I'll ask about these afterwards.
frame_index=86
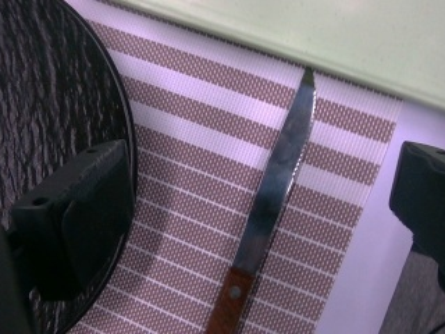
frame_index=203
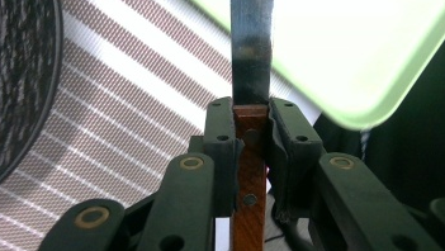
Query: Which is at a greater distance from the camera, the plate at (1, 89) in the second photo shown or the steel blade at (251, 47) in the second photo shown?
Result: the plate
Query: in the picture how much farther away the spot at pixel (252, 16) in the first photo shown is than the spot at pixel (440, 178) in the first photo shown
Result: 7.8 cm
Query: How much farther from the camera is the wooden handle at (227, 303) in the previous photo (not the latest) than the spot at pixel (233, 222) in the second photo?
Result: 4.3 cm
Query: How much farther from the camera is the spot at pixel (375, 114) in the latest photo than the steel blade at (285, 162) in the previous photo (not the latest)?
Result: 4.0 cm
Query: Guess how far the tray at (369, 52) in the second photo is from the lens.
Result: 19.0 cm
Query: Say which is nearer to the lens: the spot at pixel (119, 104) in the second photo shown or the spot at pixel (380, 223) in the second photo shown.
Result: the spot at pixel (380, 223) in the second photo shown
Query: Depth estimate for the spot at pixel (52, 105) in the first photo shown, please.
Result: 16.3 cm
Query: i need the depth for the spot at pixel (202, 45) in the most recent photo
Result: 16.8 cm
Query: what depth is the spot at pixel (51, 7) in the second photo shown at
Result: 13.0 cm
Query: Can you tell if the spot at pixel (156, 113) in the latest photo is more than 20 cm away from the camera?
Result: no
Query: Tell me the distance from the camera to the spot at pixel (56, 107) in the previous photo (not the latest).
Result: 16.3 cm
